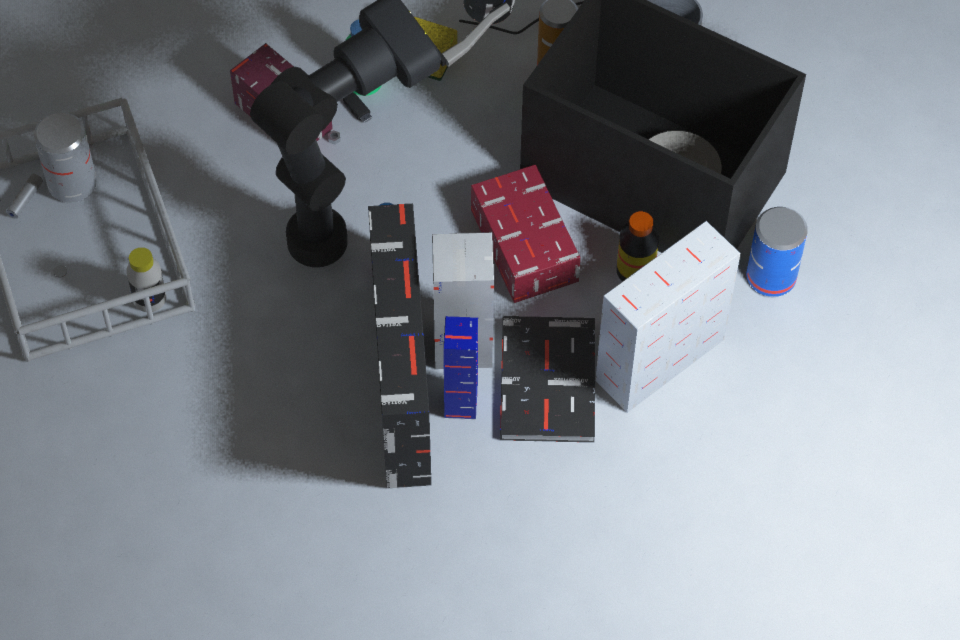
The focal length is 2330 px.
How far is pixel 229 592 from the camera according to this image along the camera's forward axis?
282.3 centimetres

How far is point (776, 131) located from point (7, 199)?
40.34 inches

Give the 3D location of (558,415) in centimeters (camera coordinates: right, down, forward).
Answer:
(9.9, 12.0, 293.2)

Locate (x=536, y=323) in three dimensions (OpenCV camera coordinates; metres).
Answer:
(0.073, 0.005, 3.001)

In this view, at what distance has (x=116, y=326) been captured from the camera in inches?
118.15

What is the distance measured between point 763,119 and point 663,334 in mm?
388

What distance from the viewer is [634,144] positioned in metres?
2.912

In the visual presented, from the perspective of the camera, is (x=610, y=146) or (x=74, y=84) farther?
(x=74, y=84)

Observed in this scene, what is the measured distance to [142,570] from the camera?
2838 mm

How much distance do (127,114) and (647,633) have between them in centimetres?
97.9

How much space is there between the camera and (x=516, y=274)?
9.795 ft

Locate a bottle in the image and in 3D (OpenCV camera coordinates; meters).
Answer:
(636, 245), at (0.200, -0.095, 2.975)

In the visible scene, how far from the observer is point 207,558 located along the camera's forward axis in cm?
284.6

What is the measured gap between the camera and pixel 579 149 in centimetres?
298.9

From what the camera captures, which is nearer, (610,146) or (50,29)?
(610,146)

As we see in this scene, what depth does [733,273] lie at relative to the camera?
112.65 inches

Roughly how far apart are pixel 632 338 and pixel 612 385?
5.95 inches

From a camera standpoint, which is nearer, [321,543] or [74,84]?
[321,543]
